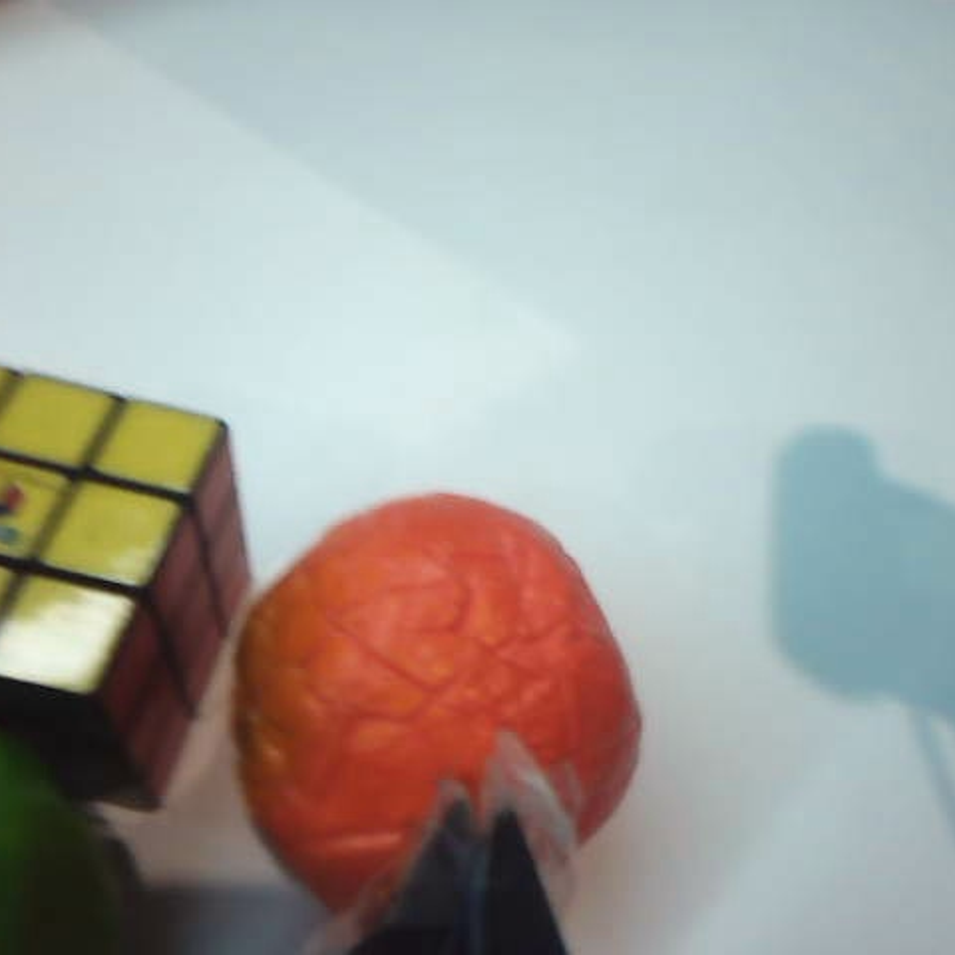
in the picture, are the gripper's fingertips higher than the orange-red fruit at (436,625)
No.
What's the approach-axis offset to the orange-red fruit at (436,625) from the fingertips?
1.8 inches more.
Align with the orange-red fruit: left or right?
left
